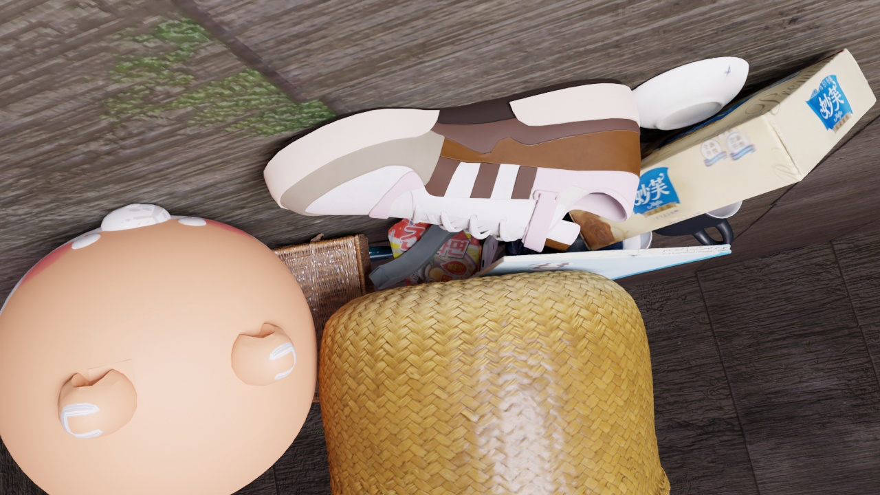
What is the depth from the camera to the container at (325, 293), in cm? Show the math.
Opposite edges: (275, 249), (318, 343)
Actual span across the view ≈ 12.4 cm
Span in pixels = sqrt((318 - 275)^2 + (343 - 249)^2) = 103 px
Focal length ≈ 630 px
Depth = focal length * actual span / span in pixels = 630 * 12.4 / 103 = 75.8 cm
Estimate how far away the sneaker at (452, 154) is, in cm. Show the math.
Opposite edges: (272, 197), (640, 147)
Actual span across the view ≈ 28.8 cm
Span in pixels = sqrt((640 - 272)^2 + (197 - 147)^2) = 371 px
Depth = focal length * actual span / span in pixels = 630 * 28.8 / 371 = 48.9 cm
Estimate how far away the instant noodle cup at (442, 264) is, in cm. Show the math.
Opposite edges: (390, 246), (481, 246)
Actual span across the view ≈ 11.3 cm
Span in pixels = 481 - 390 = 91 px
Depth = focal length * actual span / span in pixels = 630 * 11.3 / 91 = 78.2 cm
